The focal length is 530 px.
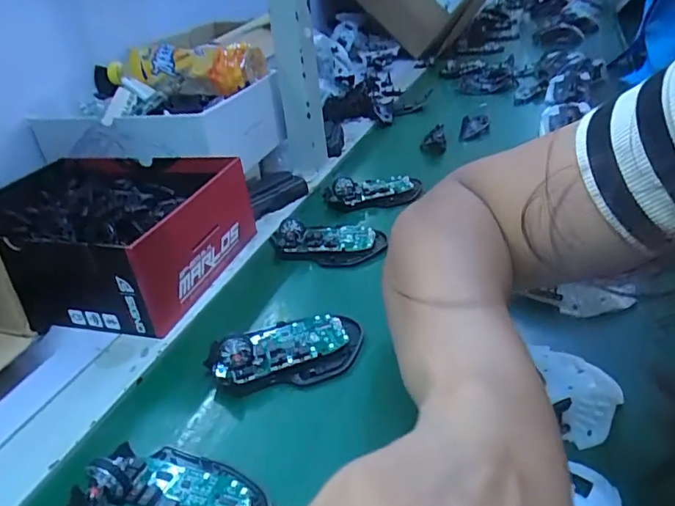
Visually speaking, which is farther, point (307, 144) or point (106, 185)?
point (307, 144)

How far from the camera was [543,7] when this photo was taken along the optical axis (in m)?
1.40

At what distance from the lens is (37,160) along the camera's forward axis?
0.65 m

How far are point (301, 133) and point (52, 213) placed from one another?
31.1 centimetres

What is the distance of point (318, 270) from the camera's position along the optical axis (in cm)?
50.8

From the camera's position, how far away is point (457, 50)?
3.735ft

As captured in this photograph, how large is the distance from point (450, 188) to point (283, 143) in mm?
401

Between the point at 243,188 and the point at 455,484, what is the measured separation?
45.6cm

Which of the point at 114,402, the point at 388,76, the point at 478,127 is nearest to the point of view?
the point at 114,402

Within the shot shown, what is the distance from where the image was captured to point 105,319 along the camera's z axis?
1.499 ft

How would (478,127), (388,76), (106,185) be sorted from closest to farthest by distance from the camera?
(106,185) → (478,127) → (388,76)

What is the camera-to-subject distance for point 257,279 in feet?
1.71

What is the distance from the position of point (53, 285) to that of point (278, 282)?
193mm

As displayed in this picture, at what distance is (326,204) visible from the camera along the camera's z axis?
61.9 cm

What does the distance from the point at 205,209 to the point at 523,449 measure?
1.278 ft

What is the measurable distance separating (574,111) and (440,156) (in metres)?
0.18

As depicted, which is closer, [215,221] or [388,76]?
[215,221]

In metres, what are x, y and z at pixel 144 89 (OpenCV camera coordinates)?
(-0.236, -0.199, 0.651)

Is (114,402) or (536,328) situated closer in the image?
(536,328)

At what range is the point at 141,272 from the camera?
0.42 m

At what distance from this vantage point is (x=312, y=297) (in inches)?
18.25

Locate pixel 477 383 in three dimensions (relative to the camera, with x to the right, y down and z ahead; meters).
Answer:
(0.050, 0.047, 0.191)

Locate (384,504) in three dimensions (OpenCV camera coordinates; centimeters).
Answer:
(1.2, 6.4, 13.6)
